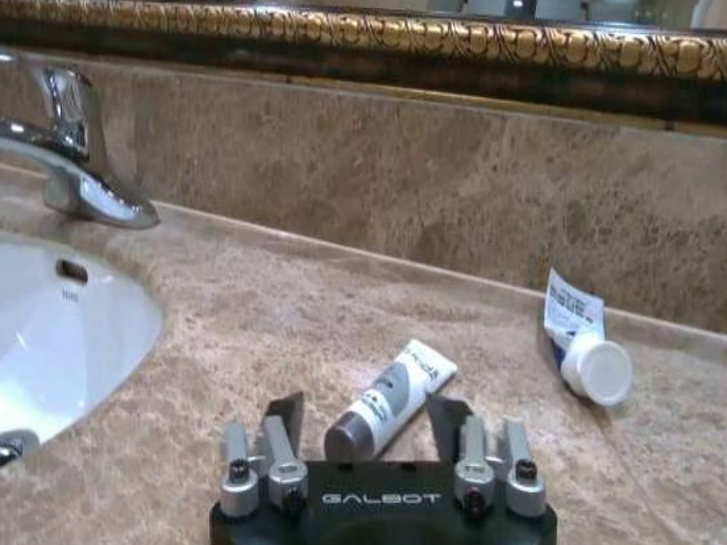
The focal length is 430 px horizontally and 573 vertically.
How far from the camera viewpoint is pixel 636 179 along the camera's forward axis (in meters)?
0.376

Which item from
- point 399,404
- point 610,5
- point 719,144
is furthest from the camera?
point 610,5

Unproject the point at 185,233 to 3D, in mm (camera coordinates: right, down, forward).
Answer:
(-195, -31, 458)

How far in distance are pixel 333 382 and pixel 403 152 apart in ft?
0.728

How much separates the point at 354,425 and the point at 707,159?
1.134 ft

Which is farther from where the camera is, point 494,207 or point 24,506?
point 494,207

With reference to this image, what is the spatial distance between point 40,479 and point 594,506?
0.853 feet

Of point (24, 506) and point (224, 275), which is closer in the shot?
point (24, 506)

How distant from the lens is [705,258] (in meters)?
0.373

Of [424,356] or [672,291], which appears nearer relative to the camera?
[424,356]

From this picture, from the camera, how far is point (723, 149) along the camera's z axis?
0.354m

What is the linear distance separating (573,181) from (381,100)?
0.610ft

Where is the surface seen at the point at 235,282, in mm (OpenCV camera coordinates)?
(-113, 7, 373)

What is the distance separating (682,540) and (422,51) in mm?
326

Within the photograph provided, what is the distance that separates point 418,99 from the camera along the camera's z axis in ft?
1.364

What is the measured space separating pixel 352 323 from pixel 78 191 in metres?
0.328

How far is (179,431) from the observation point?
0.219m

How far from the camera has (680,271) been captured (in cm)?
38.0

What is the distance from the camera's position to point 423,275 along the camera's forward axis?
16.82 inches

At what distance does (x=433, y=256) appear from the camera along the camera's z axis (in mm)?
441

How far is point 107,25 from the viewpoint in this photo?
0.496 m

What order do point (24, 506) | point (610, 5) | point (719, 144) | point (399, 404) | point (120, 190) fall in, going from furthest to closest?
point (610, 5) > point (120, 190) > point (719, 144) > point (399, 404) > point (24, 506)

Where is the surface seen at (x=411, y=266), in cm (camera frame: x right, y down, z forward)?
(4.9, -0.4, 44.2)
